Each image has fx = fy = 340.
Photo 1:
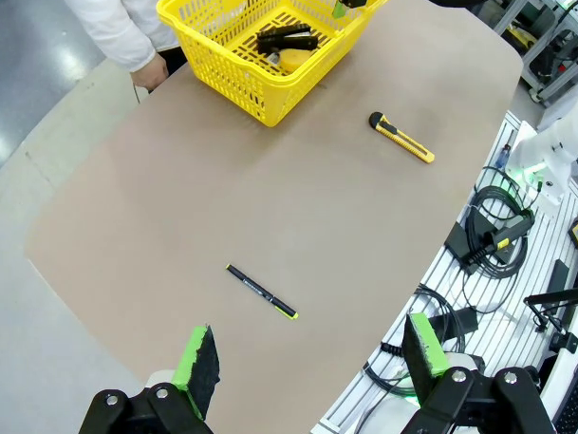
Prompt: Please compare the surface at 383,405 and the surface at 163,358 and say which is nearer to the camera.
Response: the surface at 163,358

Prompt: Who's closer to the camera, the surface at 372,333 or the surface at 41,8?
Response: the surface at 372,333

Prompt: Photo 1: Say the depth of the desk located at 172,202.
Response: 21.4 inches

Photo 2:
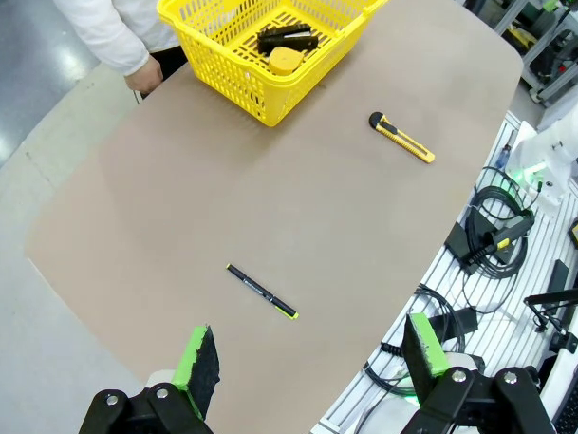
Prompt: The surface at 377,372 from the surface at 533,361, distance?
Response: 18.7 inches

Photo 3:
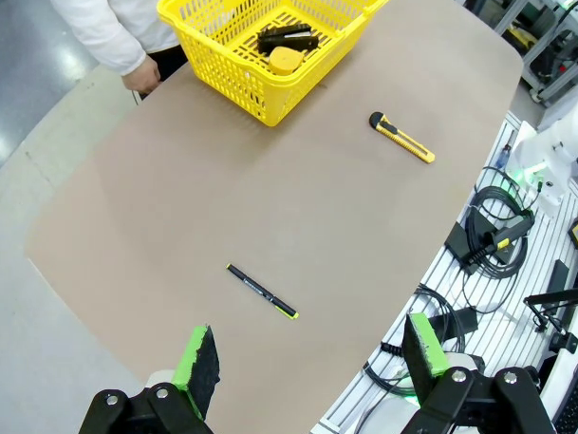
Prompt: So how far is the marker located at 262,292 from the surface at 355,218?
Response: 7.7 inches

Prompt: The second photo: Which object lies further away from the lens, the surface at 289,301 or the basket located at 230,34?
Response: the basket located at 230,34

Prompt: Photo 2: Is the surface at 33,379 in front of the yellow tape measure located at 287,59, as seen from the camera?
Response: no

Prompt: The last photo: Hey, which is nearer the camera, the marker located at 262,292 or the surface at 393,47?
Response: the marker located at 262,292

